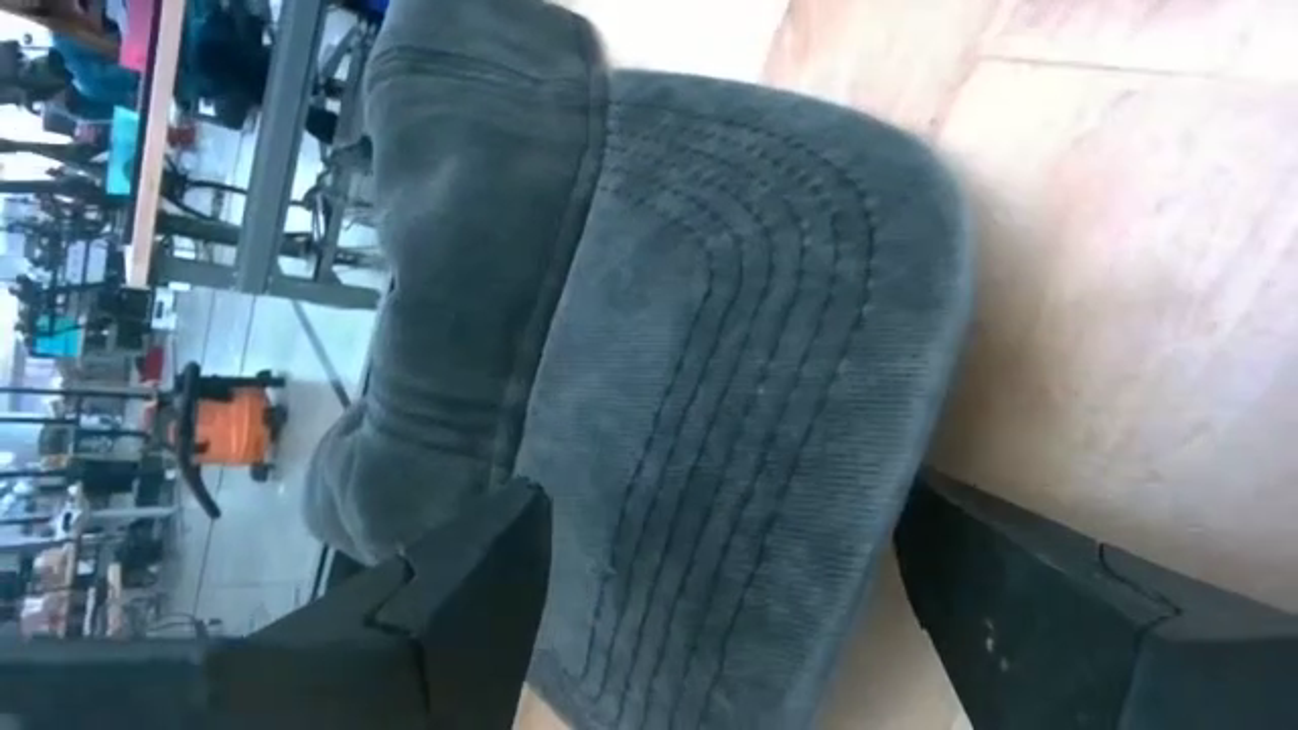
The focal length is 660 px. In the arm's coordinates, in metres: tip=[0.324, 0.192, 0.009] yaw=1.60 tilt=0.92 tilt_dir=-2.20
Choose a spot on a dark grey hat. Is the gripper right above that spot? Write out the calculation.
Dark grey hat: at (690, 345)
Spot straight below the gripper: (714, 486)
Gap right in the picture ≈ 0.000 m
Gap up in the picture ≈ 0.023 m
Picture right, in the arm's axes = (cos(yaw), sin(yaw)) = (cos(1.60), sin(1.60)) = (-0.029, 1.000)
Picture up, in the arm's axes = (-sin(yaw), cos(yaw)) = (-1.000, -0.029)
Move = gap right × picture right + gap up × picture up = 0.000 × (-0.029, 1.000) + 0.023 × (-1.000, -0.029) = (-0.023, -0.001) m
Goal = tip + move = (0.324, 0.192) + (-0.023, -0.001) = (0.301, 0.191) m
Distance to move = √((-0.023)² + (-0.001)²) = 0.023 m
Lined up (within 0.02 m)? 0.023 ≥ 0.02, so no
